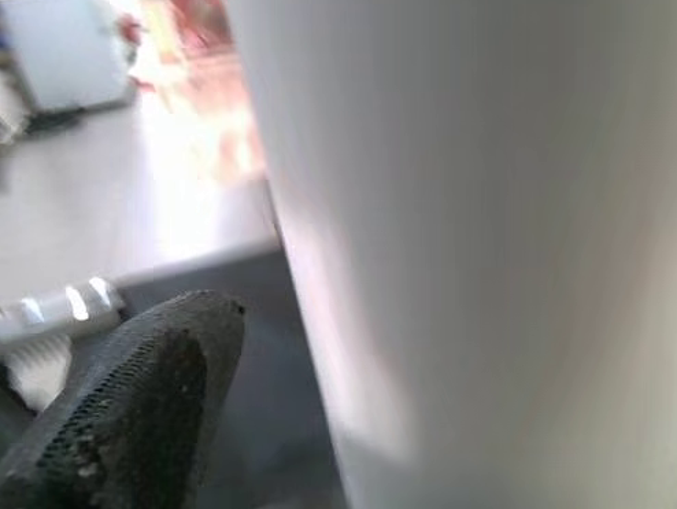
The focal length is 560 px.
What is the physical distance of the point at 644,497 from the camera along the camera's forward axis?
60 millimetres

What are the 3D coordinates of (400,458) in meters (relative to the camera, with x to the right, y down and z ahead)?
(0.007, 0.022, 0.062)

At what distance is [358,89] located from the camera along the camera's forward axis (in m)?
0.040

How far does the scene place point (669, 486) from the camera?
6.1 centimetres

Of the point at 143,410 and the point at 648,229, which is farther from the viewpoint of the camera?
the point at 143,410

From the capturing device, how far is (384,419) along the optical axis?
0.197ft

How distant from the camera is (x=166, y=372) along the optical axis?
73mm

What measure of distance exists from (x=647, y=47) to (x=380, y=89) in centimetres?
1.8

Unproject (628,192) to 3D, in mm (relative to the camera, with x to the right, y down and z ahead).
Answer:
(21, -4, 39)

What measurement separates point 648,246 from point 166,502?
0.208 ft

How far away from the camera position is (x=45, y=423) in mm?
67

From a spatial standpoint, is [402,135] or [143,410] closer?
[402,135]

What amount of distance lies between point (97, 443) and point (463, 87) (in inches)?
2.12

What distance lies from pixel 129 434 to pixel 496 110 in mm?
54

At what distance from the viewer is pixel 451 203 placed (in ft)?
0.135

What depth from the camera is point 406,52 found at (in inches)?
1.42

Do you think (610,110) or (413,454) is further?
(413,454)

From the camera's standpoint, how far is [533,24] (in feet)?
0.108

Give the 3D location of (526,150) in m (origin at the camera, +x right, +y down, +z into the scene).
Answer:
(0.013, -0.007, 0.038)
